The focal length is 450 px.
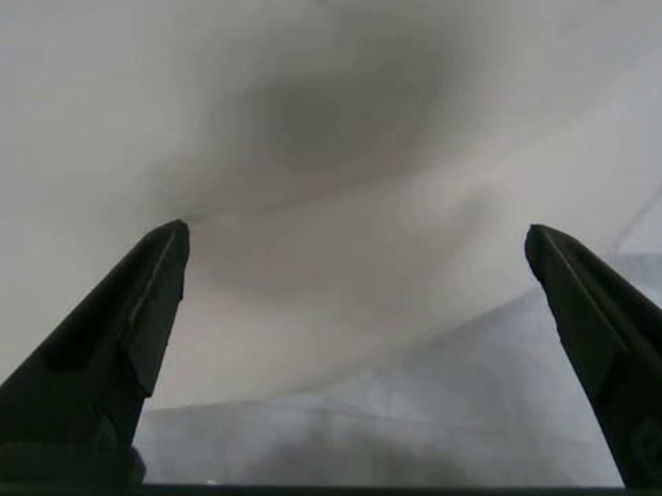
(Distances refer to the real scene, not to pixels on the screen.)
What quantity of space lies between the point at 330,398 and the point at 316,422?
0.150ft

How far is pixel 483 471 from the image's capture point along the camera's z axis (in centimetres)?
65.1

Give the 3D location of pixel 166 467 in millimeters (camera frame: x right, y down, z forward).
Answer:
(-312, 415, 839)

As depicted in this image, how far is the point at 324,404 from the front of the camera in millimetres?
760

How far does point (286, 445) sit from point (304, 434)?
0.038m

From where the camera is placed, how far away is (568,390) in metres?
0.640

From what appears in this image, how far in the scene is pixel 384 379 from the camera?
73.7cm

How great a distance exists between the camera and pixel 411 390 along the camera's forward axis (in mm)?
716

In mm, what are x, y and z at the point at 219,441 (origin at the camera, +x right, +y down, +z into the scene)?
(-203, 352, 811)

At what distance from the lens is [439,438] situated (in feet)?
2.241

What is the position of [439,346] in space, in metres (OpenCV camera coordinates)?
(0.170, 0.157, 0.717)

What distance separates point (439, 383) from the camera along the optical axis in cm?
70.4

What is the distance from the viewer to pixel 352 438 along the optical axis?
729mm

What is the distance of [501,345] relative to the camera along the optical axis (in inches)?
26.98
